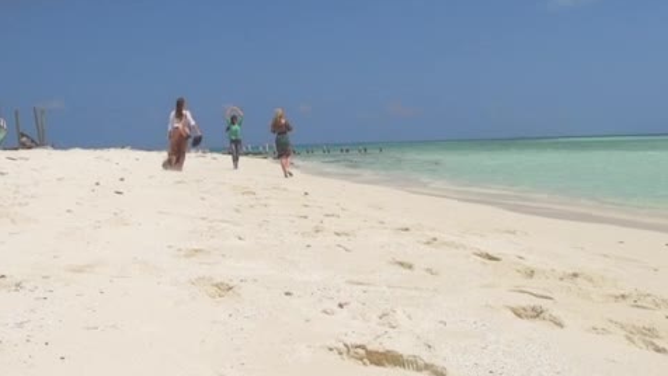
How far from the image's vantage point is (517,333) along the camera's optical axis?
3124 mm

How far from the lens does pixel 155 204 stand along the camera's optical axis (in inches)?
240

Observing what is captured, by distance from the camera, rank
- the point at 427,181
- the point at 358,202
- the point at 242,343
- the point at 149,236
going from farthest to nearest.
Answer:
the point at 427,181 → the point at 358,202 → the point at 149,236 → the point at 242,343

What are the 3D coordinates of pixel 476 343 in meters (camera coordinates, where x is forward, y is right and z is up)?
(2.94, 0.67, -0.73)

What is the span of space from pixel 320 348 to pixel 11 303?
1.47m

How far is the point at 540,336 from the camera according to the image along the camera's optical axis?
3120mm

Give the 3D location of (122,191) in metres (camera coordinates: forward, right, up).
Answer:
(6.78, -2.23, -0.04)

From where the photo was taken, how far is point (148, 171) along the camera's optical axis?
1124cm

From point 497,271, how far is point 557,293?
612mm

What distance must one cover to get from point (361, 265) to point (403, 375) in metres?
1.77

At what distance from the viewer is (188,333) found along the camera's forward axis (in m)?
2.82

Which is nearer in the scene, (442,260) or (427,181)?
(442,260)

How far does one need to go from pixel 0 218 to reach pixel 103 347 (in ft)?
8.85

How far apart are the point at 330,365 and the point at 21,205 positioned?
3753 mm

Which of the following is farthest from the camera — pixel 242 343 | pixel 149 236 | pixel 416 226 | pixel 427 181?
pixel 427 181

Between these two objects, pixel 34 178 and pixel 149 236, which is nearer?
pixel 149 236

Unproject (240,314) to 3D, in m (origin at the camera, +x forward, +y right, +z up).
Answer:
(3.10, -0.45, -0.62)

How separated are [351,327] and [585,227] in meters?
5.60

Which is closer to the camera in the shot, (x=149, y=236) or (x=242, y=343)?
(x=242, y=343)

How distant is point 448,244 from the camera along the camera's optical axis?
5350mm

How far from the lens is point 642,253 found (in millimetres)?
6105

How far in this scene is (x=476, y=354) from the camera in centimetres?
281

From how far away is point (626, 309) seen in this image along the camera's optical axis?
150 inches
